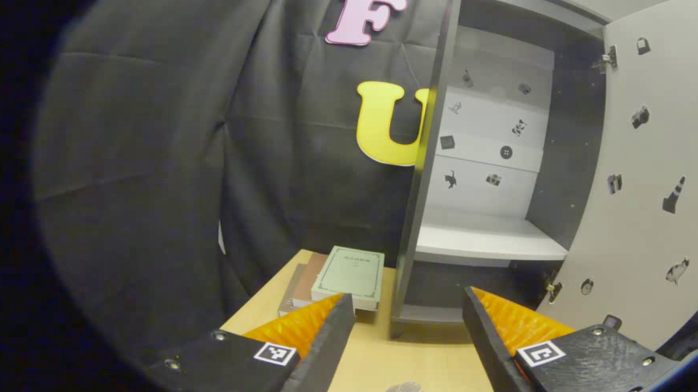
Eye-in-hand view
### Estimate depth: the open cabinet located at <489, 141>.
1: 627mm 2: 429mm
1

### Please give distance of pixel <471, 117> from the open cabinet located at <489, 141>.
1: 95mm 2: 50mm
1

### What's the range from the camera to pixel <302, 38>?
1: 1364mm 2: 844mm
2

